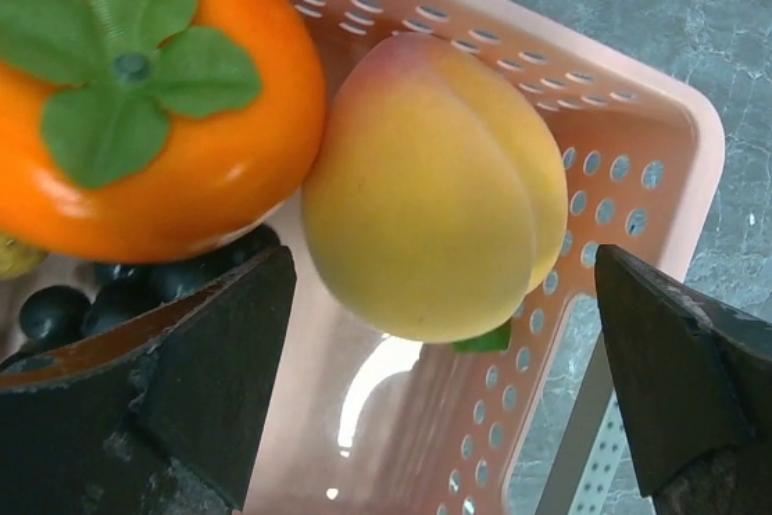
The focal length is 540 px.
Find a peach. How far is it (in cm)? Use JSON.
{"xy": [436, 196], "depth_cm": 13.0}
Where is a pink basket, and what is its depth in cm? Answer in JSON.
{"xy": [390, 431], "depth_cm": 21.9}
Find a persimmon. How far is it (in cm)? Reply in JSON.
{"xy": [161, 125], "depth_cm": 10.8}
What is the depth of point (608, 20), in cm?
22.4
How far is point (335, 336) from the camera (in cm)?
20.7
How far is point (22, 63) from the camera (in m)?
0.10
